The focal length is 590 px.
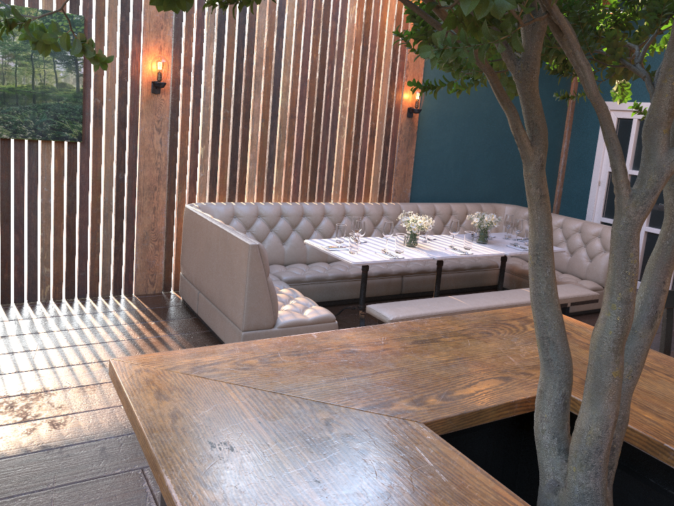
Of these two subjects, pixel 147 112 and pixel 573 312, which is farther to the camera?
pixel 573 312

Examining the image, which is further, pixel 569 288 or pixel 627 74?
pixel 569 288

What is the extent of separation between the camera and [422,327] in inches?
86.0

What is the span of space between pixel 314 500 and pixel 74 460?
2192 millimetres

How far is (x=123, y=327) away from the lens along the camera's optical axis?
4.59m

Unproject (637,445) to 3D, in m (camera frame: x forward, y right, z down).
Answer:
(1.57, 0.78, 0.50)

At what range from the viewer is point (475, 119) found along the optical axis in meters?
6.98

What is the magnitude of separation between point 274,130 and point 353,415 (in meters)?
4.51

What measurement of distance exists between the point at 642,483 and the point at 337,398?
1.13 m

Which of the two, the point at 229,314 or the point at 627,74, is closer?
the point at 627,74

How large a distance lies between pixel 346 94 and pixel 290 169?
0.97 metres

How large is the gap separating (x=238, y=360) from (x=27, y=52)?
383cm

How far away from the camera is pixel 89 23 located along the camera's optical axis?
15.2 ft

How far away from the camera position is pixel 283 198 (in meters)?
5.90

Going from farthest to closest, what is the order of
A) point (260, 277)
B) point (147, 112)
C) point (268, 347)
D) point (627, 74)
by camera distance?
point (147, 112), point (260, 277), point (627, 74), point (268, 347)

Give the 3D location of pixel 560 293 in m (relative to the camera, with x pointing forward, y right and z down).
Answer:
(5.16, 1.93, 0.35)

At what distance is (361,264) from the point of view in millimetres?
4475

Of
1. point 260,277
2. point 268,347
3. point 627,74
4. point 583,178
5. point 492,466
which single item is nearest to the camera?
point 268,347

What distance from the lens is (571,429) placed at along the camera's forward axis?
2.25m

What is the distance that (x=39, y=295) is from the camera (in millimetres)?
5131

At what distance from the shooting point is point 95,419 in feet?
10.8

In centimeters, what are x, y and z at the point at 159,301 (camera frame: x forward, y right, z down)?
(525, -156, 42)

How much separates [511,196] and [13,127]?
5.65 meters
